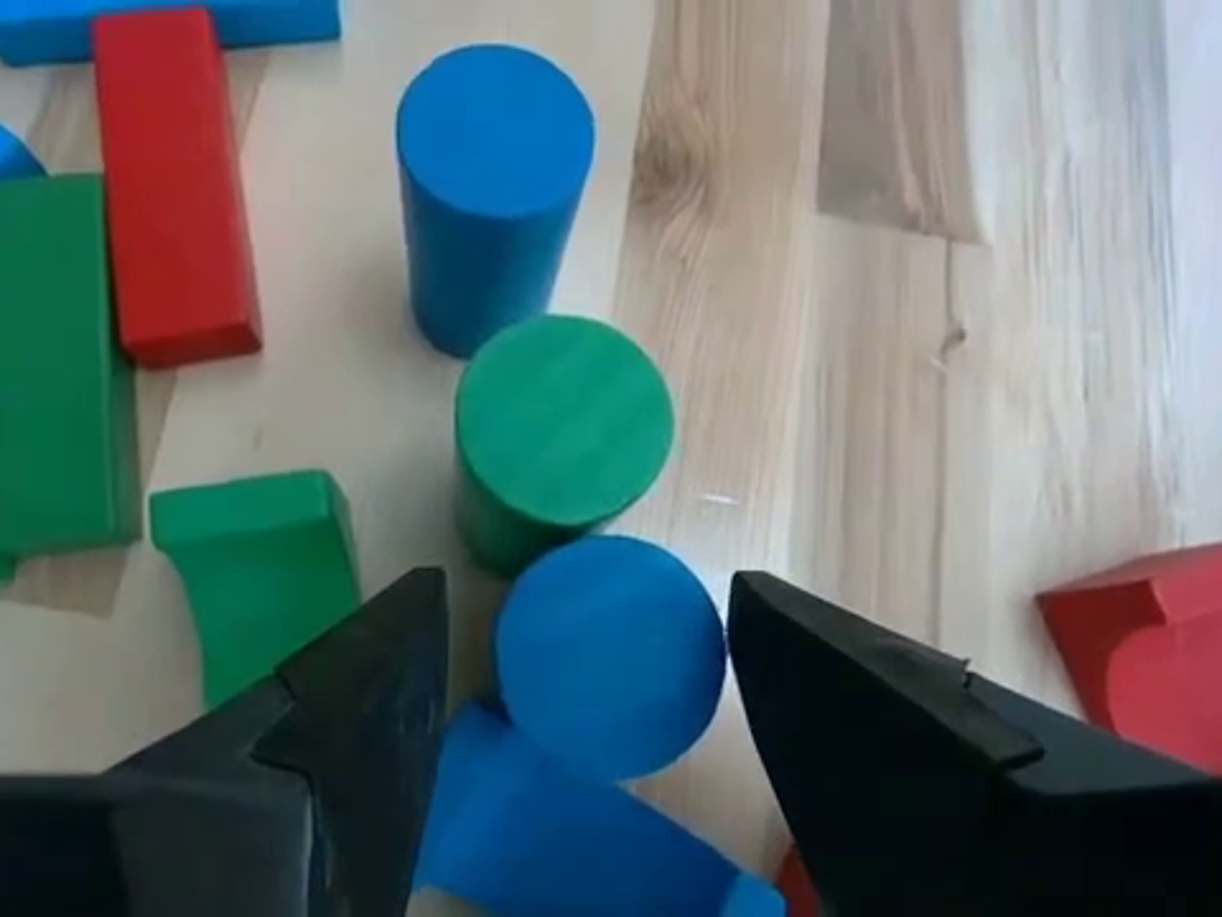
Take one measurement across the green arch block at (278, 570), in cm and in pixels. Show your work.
Actual size: about 3.0 cm
Opposite edges: (189, 598), (352, 547)
Size in pixels = sqrt((352 - 189)^2 + (598 - 547)^2) = 171 px
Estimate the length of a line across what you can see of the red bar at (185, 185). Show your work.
Actual size: about 2.7 cm
Opposite edges: (105, 195), (241, 179)
Size in pixels = sqrt((241 - 105)^2 + (195 - 179)^2) = 137 px
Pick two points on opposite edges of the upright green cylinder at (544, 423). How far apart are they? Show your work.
Actual size: about 2.9 cm
Opposite edges: (496, 337), (600, 524)
Size in pixels = sqrt((600 - 496)^2 + (524 - 337)^2) = 214 px
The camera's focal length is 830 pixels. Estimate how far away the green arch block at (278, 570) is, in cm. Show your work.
Distance = focal length * actual size / size in pixels = 830 * 3.0 / 171 = 14.6 cm
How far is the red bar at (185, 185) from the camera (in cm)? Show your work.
Distance = focal length * actual size / size in pixels = 830 * 2.7 / 137 = 16.4 cm
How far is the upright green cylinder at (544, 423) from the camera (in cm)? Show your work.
Distance = focal length * actual size / size in pixels = 830 * 2.9 / 214 = 11.2 cm
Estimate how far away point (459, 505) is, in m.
0.14
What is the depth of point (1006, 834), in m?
0.05
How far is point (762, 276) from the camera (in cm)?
18.5
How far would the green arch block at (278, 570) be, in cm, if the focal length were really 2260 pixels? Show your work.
Distance = focal length * actual size / size in pixels = 2260 * 3.0 / 171 = 39.6 cm
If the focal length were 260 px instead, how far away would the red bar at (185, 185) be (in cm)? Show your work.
Distance = focal length * actual size / size in pixels = 260 * 2.7 / 137 = 5.1 cm
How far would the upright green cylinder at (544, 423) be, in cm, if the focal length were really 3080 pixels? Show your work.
Distance = focal length * actual size / size in pixels = 3080 * 2.9 / 214 = 41.7 cm
